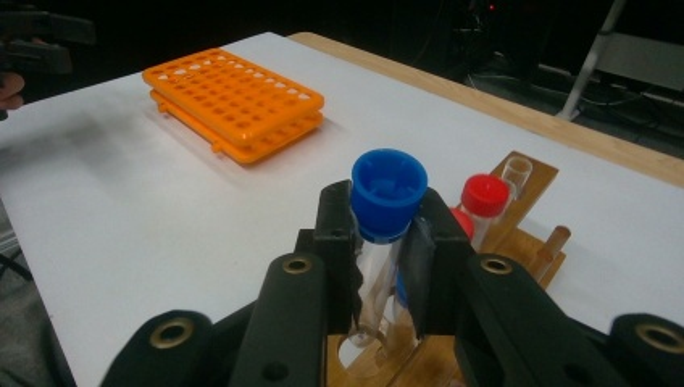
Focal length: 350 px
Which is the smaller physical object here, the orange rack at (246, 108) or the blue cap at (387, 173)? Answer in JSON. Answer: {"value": "blue cap"}
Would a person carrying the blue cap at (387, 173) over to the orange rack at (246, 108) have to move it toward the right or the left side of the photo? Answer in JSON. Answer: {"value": "left"}
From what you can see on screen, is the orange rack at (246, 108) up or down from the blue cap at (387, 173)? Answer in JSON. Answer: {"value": "up"}
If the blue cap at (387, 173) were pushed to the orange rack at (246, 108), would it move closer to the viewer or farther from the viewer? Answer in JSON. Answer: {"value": "farther"}
